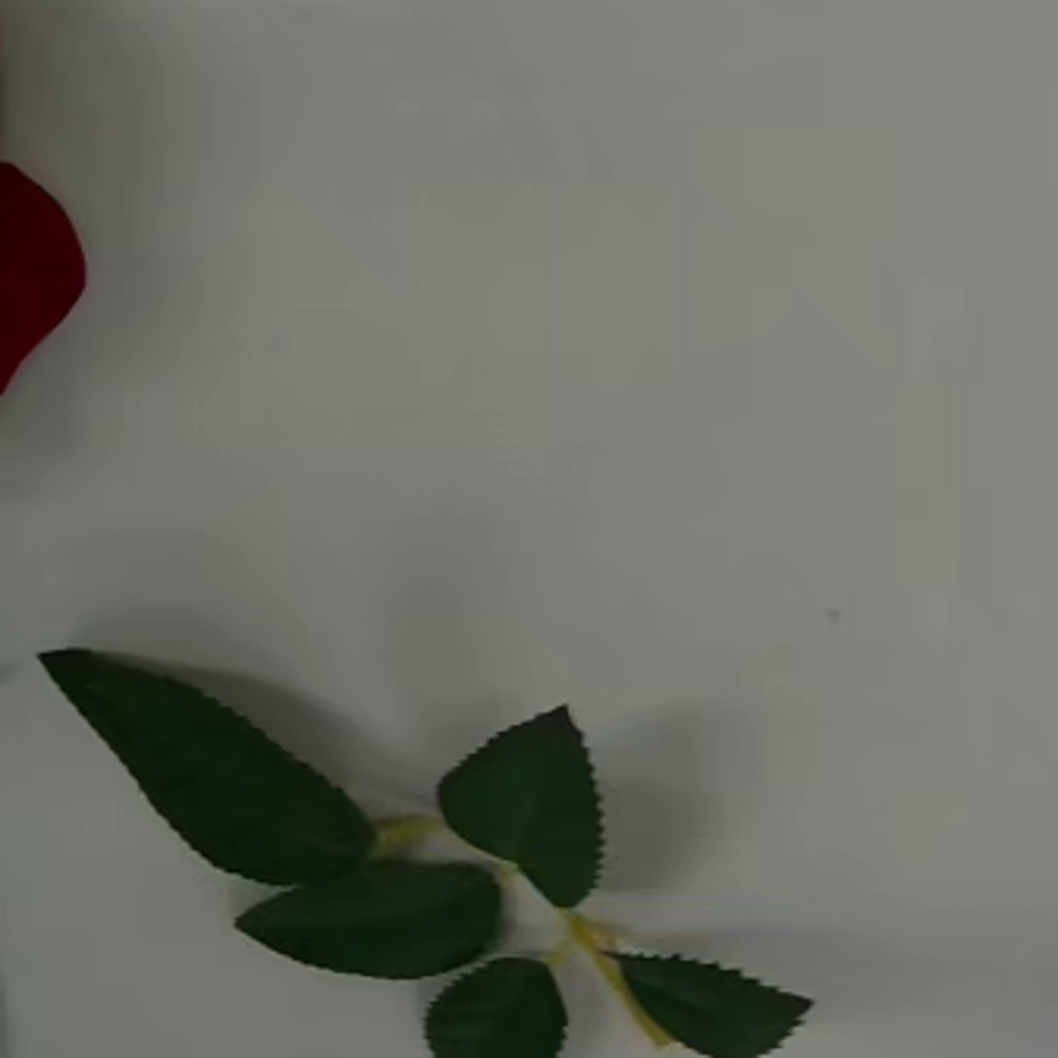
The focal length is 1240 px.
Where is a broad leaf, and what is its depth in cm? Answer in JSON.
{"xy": [221, 786], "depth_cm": 23.4}
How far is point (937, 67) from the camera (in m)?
0.175
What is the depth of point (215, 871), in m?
0.258
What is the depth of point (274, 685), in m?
0.237
